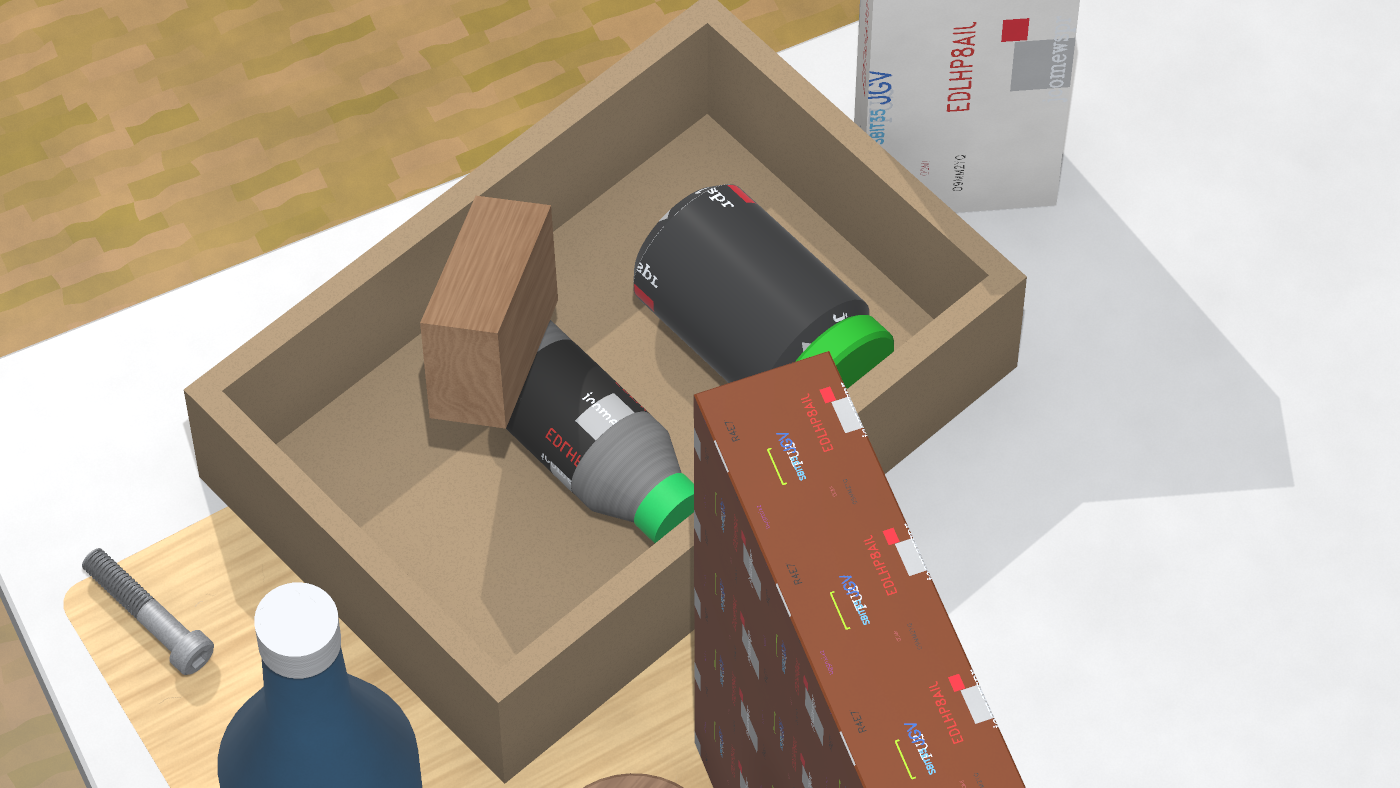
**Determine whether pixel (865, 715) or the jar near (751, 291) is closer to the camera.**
Pixel (865, 715).

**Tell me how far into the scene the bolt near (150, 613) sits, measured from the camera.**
Roughly 2.08 metres.

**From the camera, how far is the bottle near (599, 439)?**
Roughly 2.08 metres.

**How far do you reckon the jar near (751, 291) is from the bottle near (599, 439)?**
Roughly 0.09 metres.

